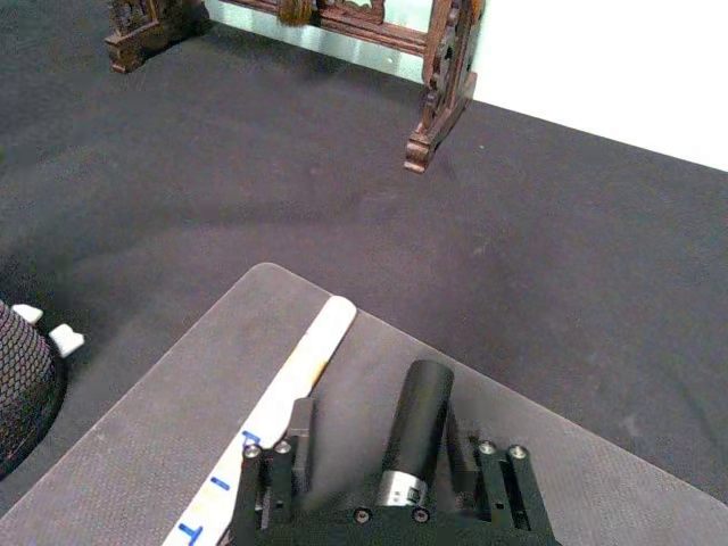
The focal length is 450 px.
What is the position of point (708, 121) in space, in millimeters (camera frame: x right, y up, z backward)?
(211, 93, -270)

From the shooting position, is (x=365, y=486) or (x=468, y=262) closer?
(x=365, y=486)

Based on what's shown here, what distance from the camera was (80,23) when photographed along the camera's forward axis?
396 mm

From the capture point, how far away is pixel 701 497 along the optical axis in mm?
166

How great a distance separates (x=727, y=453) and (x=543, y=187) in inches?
6.38

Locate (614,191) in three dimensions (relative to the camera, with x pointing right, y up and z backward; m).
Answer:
(0.156, 0.050, -0.273)

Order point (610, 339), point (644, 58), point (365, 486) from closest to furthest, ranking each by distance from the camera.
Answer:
point (365, 486)
point (610, 339)
point (644, 58)

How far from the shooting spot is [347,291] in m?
0.23

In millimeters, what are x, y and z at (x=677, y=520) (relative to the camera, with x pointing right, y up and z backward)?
(119, -93, -167)

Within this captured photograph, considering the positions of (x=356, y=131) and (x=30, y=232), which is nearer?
(x=30, y=232)

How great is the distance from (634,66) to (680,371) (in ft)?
0.61

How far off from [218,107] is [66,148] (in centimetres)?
10.3

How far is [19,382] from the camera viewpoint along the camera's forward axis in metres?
0.17

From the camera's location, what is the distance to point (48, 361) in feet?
0.61

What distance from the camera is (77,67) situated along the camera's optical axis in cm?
35.3

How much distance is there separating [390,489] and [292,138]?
22.8cm

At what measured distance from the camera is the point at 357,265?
23.5 cm

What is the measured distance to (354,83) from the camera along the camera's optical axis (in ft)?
1.13

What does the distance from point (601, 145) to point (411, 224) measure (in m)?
0.15

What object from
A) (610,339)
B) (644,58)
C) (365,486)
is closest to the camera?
(365,486)

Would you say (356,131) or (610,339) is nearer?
(610,339)

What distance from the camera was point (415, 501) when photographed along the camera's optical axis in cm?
15.8

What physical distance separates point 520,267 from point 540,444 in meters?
0.09
